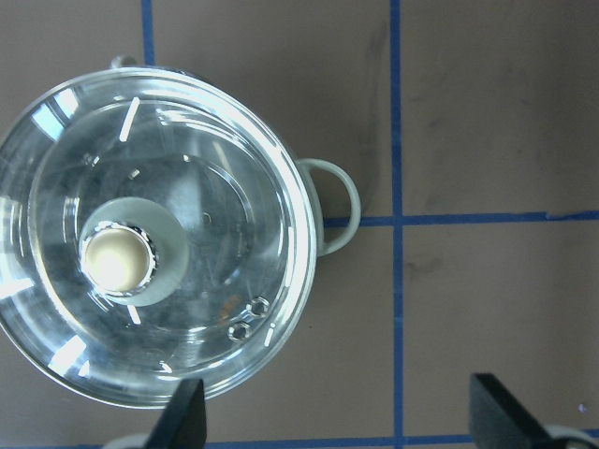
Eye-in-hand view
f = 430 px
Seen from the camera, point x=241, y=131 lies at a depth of 30.6 cm.
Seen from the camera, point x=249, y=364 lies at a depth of 32.0 cm.
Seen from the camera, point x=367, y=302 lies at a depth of 45.0 cm.
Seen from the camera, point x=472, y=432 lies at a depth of 14.4 cm.
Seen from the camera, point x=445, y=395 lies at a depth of 46.1 cm.
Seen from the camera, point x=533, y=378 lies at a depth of 46.1 cm.
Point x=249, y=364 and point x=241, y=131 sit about 17.0 cm from each other.
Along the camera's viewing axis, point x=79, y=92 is 30.0 cm out.
